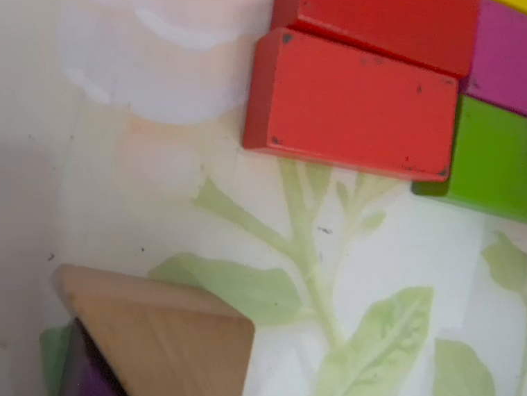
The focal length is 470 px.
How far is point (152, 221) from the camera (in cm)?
12.4
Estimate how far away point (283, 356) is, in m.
0.138
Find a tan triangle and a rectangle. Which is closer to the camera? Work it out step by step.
Tan triangle: pixel (173, 341), depth ≈ 9.7 cm
Rectangle: pixel (344, 106), depth ≈ 12.6 cm
Comparison: 9.7 < 12.6
Closer: tan triangle
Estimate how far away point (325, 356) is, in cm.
14.3
